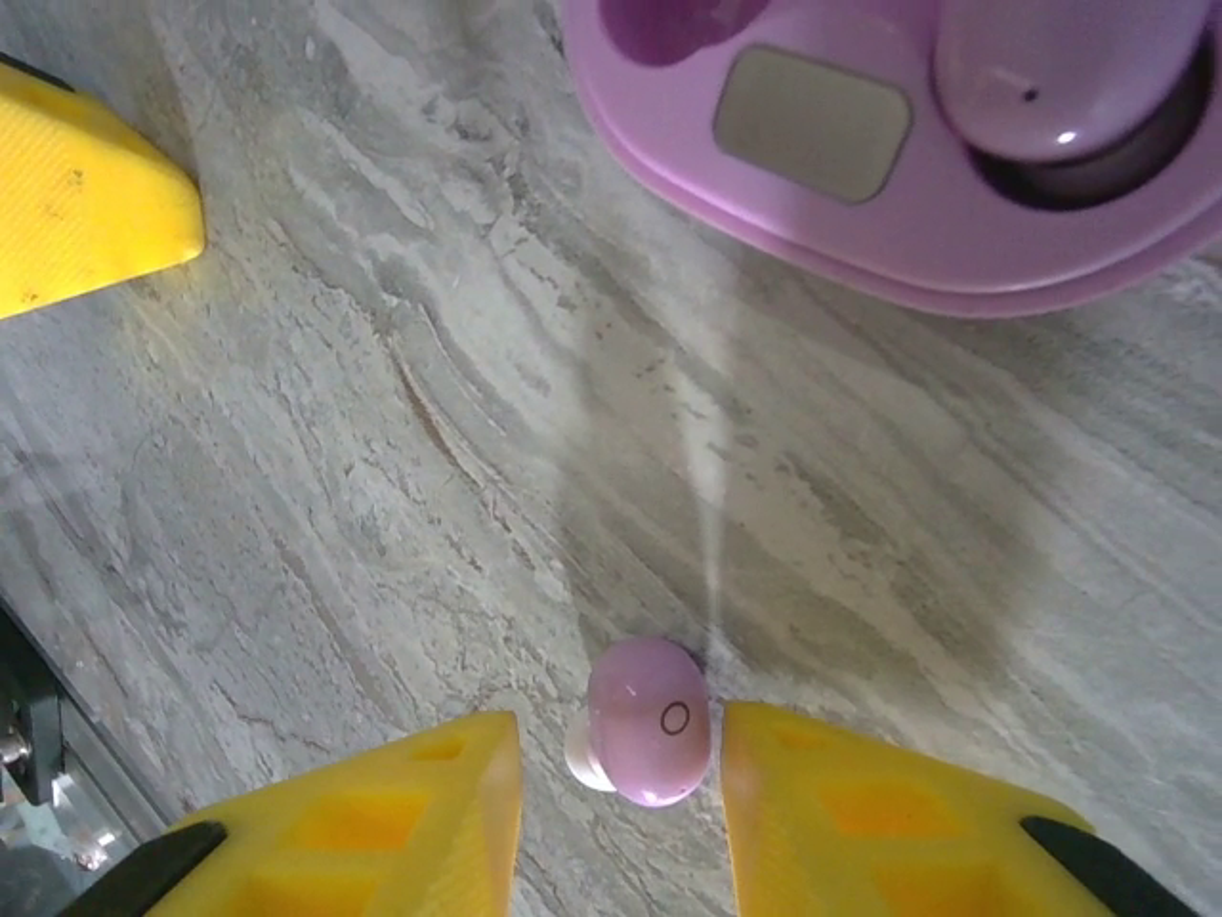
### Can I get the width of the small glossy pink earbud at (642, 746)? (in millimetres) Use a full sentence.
The estimated width of the small glossy pink earbud at (642, 746) is 16 mm.

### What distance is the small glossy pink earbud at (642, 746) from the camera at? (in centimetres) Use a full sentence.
The small glossy pink earbud at (642, 746) appears at a camera distance of 9.1 cm.

